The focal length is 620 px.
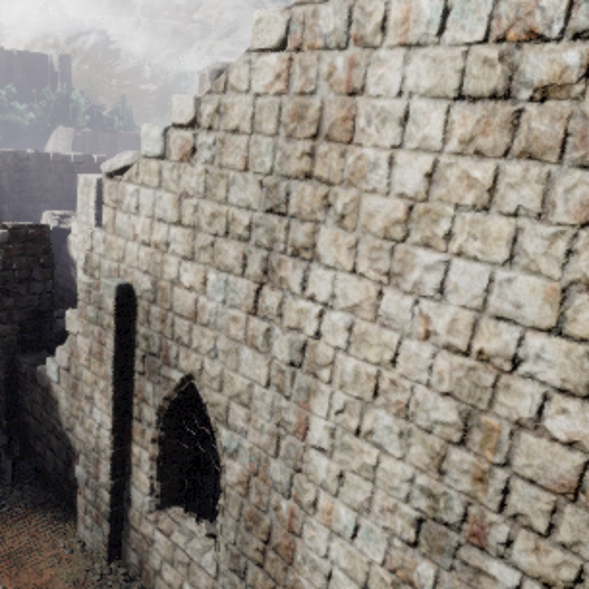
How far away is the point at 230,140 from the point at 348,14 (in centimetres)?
226

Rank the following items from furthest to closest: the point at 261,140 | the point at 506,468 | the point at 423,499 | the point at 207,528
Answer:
the point at 207,528 > the point at 261,140 > the point at 423,499 > the point at 506,468

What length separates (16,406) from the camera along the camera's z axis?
15232 millimetres

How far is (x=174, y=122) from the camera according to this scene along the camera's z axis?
9219mm

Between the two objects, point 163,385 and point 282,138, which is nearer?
point 282,138

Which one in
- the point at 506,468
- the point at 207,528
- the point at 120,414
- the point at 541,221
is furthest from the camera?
the point at 120,414

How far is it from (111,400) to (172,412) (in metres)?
1.33

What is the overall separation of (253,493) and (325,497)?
1476 mm

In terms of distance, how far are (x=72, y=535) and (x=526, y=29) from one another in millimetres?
12299

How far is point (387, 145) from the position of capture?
6803 mm

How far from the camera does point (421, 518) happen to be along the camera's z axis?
6.94 meters

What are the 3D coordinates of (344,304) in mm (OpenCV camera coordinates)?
(546, 140, 7454)

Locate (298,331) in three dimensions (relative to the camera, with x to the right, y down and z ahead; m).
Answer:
(0.01, 0.50, 8.04)

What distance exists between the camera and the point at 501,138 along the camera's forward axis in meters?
5.95

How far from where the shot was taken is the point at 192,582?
10.4 metres

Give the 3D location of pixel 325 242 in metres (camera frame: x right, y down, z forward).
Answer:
(0.32, -0.59, 7.56)

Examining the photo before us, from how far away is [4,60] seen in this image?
70.9 m

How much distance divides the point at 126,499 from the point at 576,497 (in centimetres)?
865

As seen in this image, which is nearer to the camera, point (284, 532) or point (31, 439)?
point (284, 532)

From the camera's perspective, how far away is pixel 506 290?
6063 millimetres

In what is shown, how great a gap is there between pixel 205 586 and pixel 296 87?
799 cm

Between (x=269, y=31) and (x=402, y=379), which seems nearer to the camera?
(x=402, y=379)

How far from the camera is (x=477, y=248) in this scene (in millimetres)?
6217
